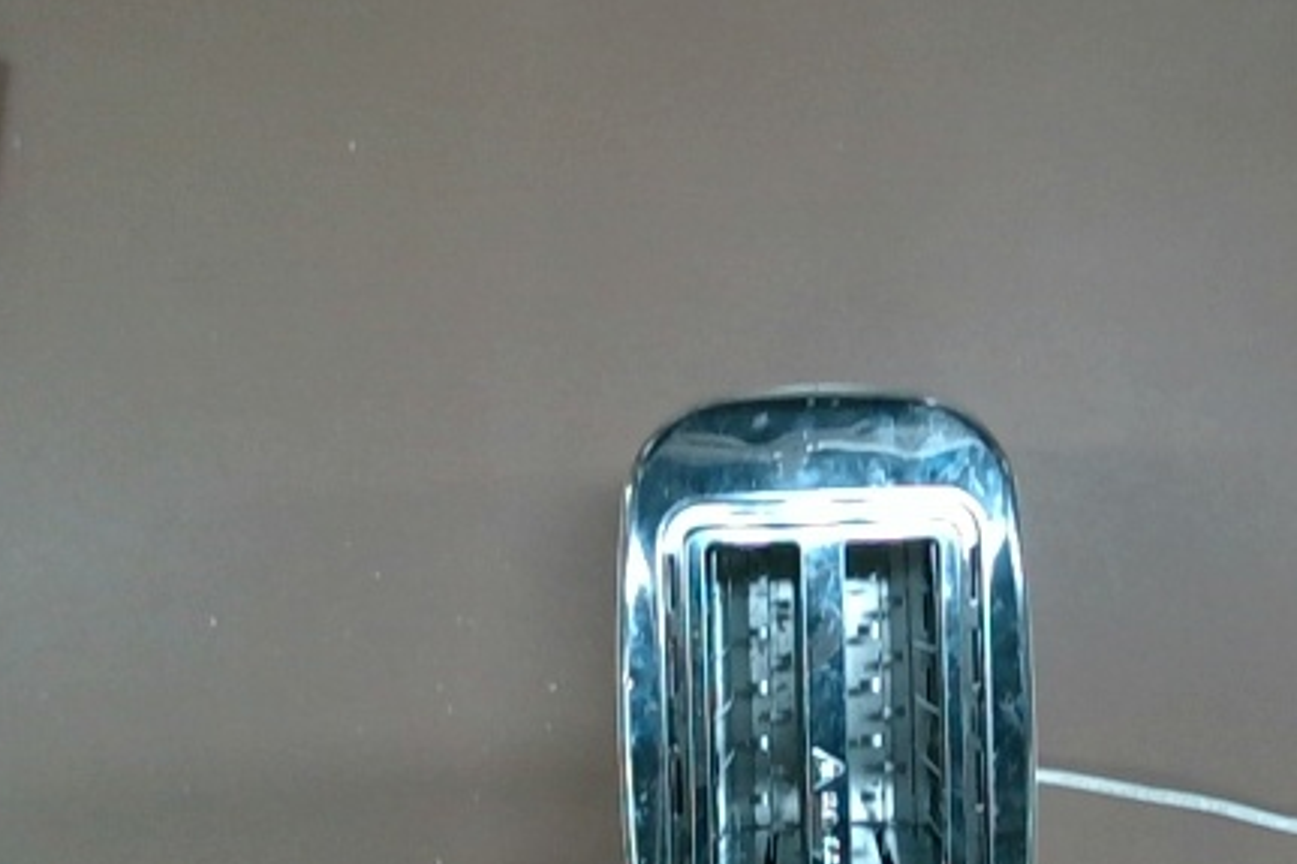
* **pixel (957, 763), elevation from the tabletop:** 168 mm.
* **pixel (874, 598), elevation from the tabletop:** 128 mm.
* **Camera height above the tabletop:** 616 mm.
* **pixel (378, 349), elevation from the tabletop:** 0 mm.
